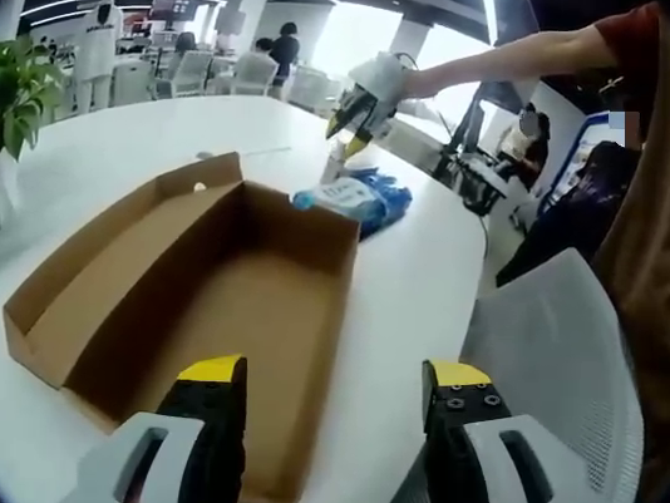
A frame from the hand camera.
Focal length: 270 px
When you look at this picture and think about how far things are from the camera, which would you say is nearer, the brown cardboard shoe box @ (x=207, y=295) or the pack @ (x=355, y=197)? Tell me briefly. That's the brown cardboard shoe box.
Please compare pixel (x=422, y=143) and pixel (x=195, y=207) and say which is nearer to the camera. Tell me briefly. Pixel (x=195, y=207) sits closer.
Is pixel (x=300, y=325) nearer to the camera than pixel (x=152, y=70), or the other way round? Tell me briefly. Pixel (x=300, y=325) is closer.
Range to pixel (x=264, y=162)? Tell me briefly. Close to 0.554 metres.
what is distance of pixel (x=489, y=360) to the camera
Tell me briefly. It's roughly 0.312 metres from the lens.
